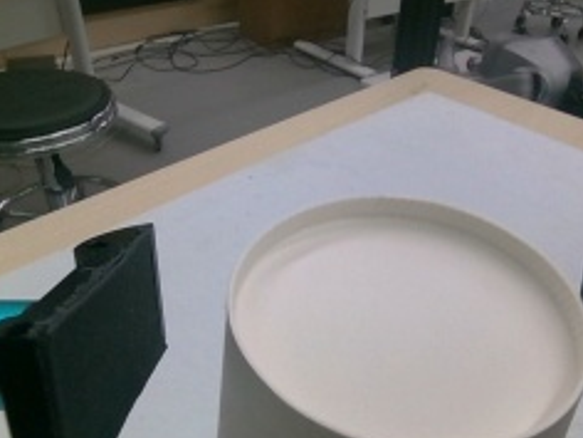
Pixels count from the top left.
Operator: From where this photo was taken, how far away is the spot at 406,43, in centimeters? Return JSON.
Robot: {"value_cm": 136.4}
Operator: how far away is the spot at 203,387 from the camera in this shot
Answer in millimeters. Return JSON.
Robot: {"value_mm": 276}
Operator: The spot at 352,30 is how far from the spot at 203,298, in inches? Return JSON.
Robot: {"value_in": 81.7}
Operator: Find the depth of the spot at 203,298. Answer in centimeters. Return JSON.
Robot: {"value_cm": 33.0}
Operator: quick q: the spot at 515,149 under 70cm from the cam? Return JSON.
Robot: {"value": true}
